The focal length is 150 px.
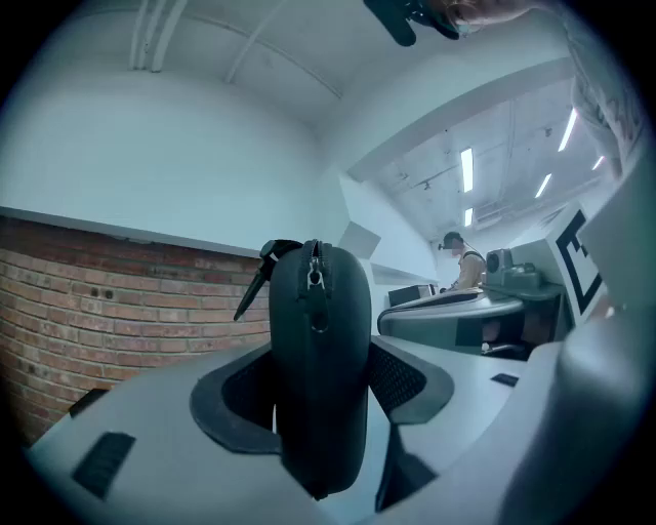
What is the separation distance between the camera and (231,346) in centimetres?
58.8
